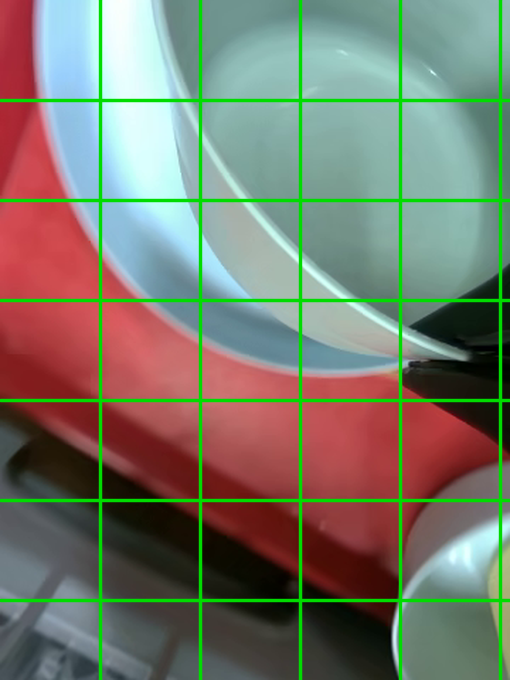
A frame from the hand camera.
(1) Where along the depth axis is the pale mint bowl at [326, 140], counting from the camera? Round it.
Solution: 15 centimeters.
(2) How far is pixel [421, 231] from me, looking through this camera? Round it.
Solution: 15 centimeters.
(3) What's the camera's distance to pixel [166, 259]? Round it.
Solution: 17 centimeters.
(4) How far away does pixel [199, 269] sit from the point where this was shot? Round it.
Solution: 17 centimeters.
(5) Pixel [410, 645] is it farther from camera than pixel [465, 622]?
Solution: No.
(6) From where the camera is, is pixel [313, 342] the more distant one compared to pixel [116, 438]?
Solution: No.
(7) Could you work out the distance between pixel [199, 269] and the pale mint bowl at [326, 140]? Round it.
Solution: 6 centimeters.
